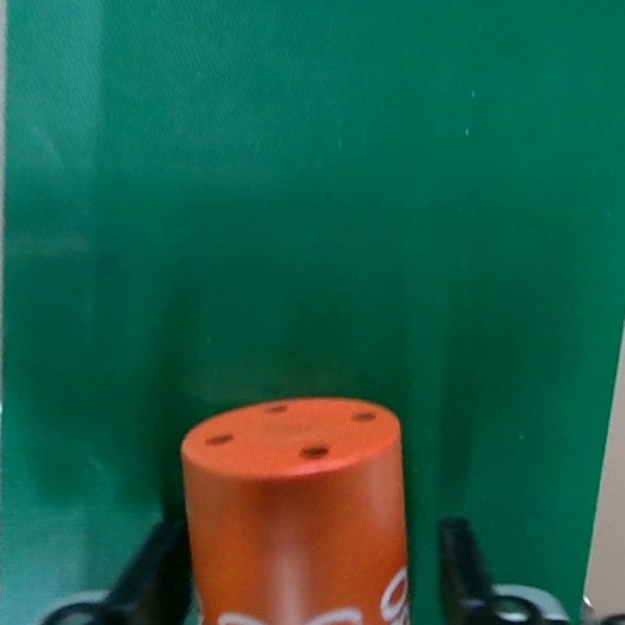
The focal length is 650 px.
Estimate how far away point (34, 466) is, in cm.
14.5
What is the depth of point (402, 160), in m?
0.150
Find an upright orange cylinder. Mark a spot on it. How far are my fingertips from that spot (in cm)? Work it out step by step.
Where the fingertips would meet: at (315, 550), depth: about 16.4 cm
Upright orange cylinder: at (294, 516), depth: about 11.1 cm
Forward = object depth - fingertip depth = 11.1 - 16.4 = -5.3 cm
Right of the fingertips: about 0.0 cm
Down from the fingertips: about -2.6 cm
Straight-line distance = sqrt(forward^2 + right^2 + down^2) = sqrt((-5.3)^2 + 0.0^2 + (-2.6)^2) = 5.9 cm
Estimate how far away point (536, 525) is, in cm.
17.2
